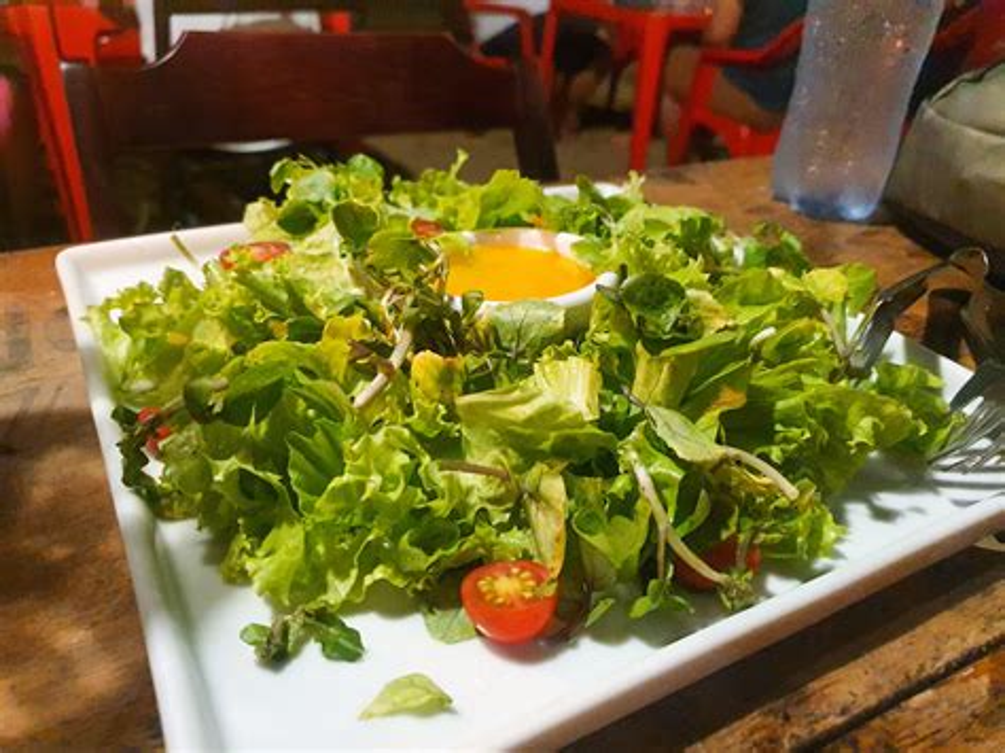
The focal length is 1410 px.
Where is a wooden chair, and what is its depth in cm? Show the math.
Position in the image: (297, 100)
Endpoints: (73, 113), (539, 88)
Apparent span = √((539 − 73)² + (113 − 88)²) = 467 px
Actual span ≈ 41.0 cm
Distance = focal length × actual span / apparent span = 1410 × 41.0 / 467 = 123.8 cm
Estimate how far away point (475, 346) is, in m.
0.793
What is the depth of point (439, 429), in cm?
73.9
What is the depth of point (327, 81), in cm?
125.3
